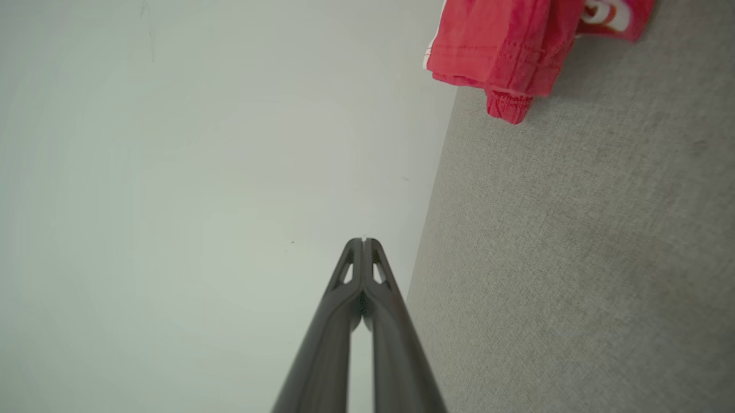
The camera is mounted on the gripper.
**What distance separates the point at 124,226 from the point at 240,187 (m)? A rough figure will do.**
It's about 0.23m.

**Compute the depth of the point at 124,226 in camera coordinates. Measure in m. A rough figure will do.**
The depth is 0.49m.

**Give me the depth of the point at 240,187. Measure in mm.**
It's 472mm away.

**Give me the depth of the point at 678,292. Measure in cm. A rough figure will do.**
Estimated at 10cm.

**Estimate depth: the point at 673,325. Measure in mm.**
Maybe 105mm.

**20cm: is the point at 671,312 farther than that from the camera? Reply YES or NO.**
NO

